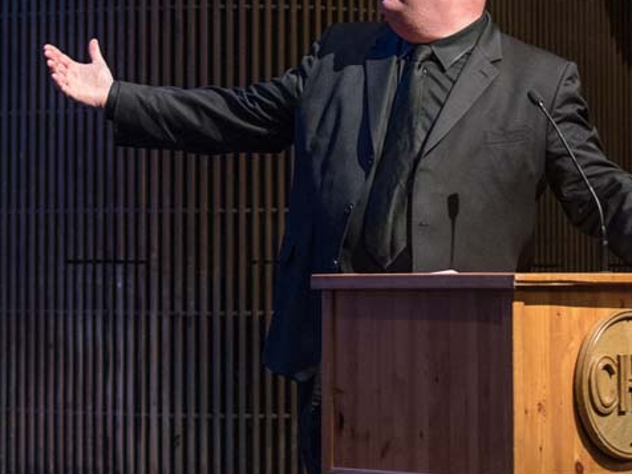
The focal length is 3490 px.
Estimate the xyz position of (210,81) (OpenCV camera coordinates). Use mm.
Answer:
(-370, -544, 12207)

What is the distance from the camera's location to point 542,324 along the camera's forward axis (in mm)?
5798

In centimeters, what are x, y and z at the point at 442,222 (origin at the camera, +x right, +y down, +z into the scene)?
(24, -3, 671)

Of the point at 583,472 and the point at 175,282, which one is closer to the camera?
the point at 583,472

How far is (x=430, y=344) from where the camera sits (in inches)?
235

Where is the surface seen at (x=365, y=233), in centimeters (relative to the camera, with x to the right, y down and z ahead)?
(10, -1, 679)

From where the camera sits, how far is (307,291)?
7103 mm

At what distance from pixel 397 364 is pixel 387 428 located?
0.12m

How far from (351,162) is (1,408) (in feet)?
19.0

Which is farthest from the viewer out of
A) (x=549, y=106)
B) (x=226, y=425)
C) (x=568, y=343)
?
(x=226, y=425)

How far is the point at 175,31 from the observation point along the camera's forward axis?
12.3 m

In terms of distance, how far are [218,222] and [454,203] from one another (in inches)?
214

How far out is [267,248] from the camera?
12.1 metres

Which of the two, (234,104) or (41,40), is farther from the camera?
(41,40)

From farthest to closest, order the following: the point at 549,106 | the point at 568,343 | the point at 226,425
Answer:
the point at 226,425 > the point at 549,106 > the point at 568,343

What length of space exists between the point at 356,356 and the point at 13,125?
653 cm

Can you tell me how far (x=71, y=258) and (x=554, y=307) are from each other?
21.9ft

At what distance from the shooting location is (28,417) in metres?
12.4

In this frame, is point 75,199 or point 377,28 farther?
point 75,199

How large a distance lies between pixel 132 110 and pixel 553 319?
1580 millimetres

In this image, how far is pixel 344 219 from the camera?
22.4 ft

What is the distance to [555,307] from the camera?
587cm

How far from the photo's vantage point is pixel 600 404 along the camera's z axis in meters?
5.97
